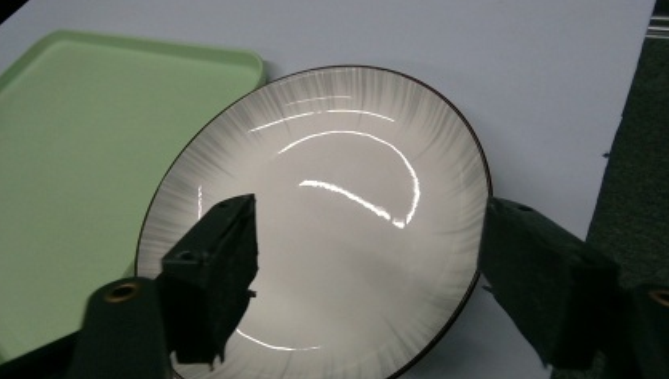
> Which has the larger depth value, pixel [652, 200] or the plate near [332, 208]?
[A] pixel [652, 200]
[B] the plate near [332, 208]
[A]
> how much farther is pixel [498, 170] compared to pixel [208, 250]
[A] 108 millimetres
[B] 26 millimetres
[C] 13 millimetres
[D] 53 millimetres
[A]
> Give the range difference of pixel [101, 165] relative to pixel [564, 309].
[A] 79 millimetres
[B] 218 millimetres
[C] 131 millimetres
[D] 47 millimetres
[B]
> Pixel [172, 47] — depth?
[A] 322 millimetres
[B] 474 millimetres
[A]
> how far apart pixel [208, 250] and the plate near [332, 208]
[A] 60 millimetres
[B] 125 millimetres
[B]
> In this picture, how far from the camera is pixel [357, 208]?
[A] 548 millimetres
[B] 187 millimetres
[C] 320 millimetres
[B]
